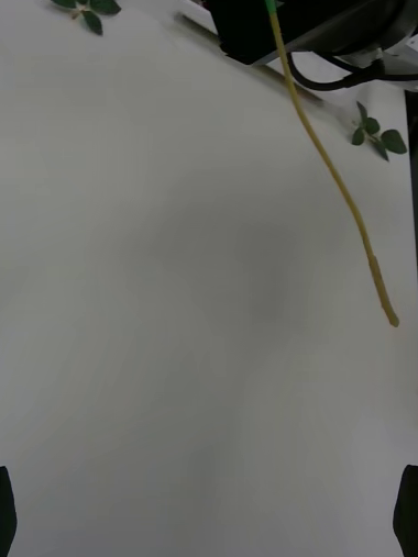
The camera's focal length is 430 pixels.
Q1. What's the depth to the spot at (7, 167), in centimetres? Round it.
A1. I'd estimate 42 centimetres.

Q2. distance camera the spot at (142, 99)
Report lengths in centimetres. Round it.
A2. Maybe 57 centimetres.

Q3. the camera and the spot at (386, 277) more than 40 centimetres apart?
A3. yes

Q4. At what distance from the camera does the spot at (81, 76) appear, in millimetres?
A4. Close to 541 millimetres.

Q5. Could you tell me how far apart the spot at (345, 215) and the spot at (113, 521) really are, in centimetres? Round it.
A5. They're about 49 centimetres apart.

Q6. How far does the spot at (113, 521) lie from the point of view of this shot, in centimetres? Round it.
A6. I'd estimate 31 centimetres.

